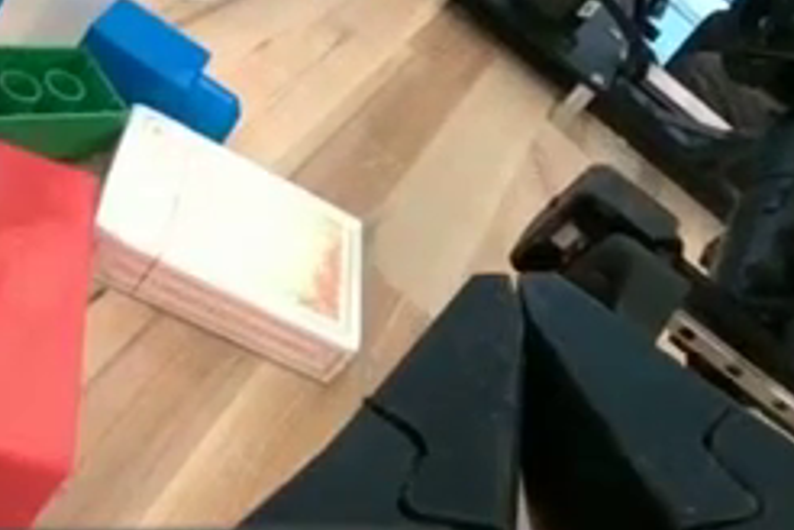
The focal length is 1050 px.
To tow the white card seen at (234, 237) closer to the centre of the photo, which side of it should the rope be tied to, right or left?
Answer:
Right.
With a gradient filter shading the upper part of the frame, which of the white card seen at (234, 237) or the small blue brick seen at (159, 66) receives heavier shading?
Answer:
The small blue brick.
If the photo were flipped upside down, which of the white card seen at (234, 237) or the small blue brick seen at (159, 66) would end up nearer the top edge?
Answer:
The white card.
Reading this image like a line of English text, which would you reach first, the green brick seen at (30, 98) or the small blue brick seen at (159, 66)?
Answer:
The green brick.
Poking the white card seen at (234, 237) so it drifts away from the green brick seen at (30, 98): right or left side, as the camera sees it?
Answer:
Left.
